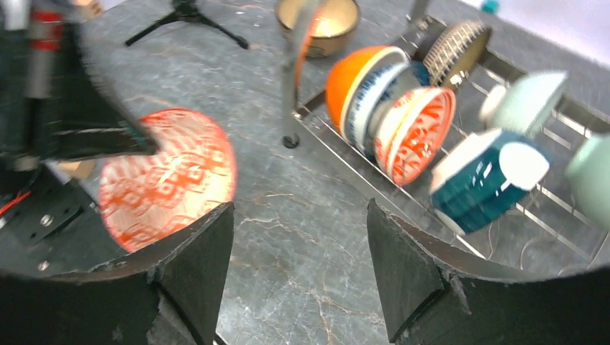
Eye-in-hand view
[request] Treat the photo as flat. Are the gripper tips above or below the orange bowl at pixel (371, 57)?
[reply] In the photo, the gripper tips are below the orange bowl at pixel (371, 57).
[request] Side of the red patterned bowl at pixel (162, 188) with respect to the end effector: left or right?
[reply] Pretty sure it's left.
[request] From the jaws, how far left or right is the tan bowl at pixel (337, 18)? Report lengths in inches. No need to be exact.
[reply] 2 inches right or so.
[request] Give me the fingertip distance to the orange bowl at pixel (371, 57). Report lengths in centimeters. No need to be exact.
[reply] Close to 22 centimeters.
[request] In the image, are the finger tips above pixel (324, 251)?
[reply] Yes.
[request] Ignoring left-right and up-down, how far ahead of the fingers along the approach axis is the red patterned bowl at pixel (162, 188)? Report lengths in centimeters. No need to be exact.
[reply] About 9 centimeters along the axis.
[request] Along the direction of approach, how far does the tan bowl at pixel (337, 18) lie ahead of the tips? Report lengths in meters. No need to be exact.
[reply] About 0.43 meters along the axis.
